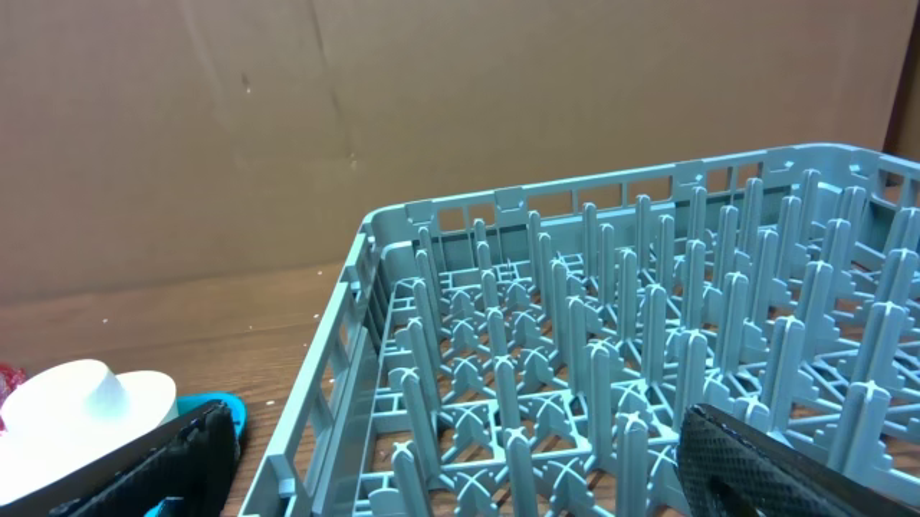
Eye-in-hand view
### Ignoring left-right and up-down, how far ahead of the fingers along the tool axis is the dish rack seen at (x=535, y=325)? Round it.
Ignoring sideways offset, the dish rack seen at (x=535, y=325) is ahead of the fingertips along the tool axis by 0.27 metres.

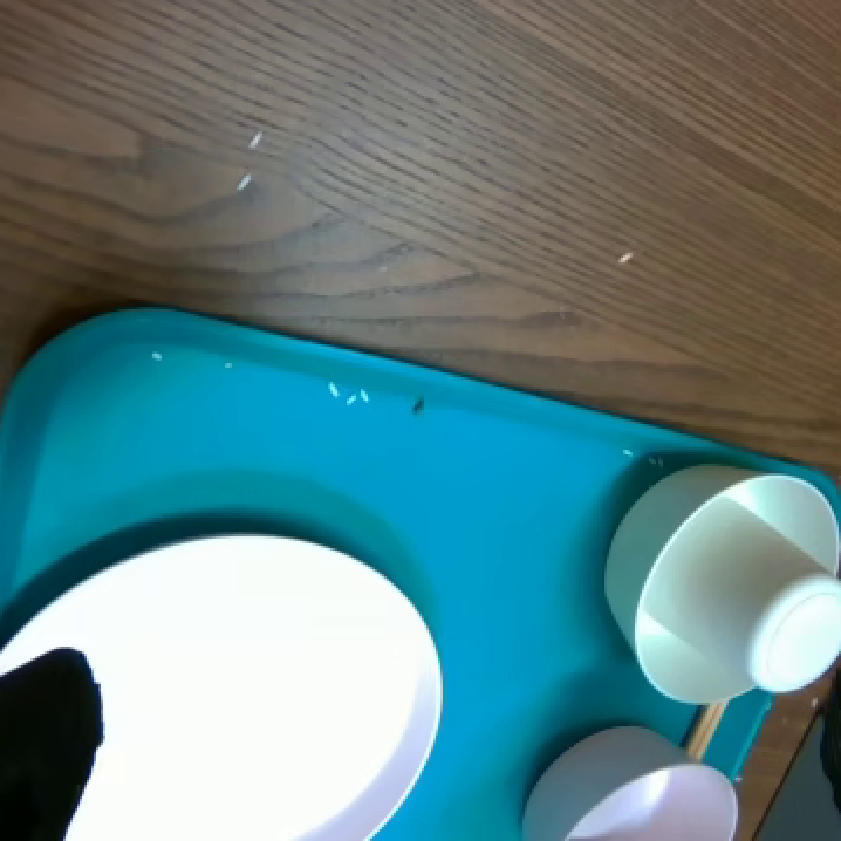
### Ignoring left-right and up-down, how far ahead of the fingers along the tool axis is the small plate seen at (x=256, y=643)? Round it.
Ignoring sideways offset, the small plate seen at (x=256, y=643) is ahead of the fingertips along the tool axis by 0.16 metres.

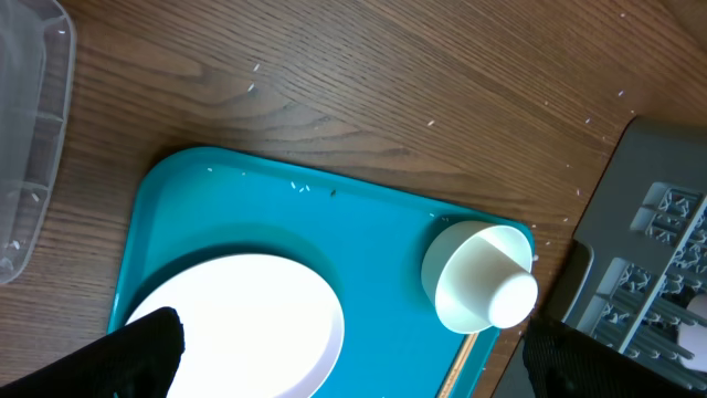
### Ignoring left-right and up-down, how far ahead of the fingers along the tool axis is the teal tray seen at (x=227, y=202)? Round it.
Ignoring sideways offset, the teal tray seen at (x=227, y=202) is ahead of the fingertips along the tool axis by 0.18 metres.

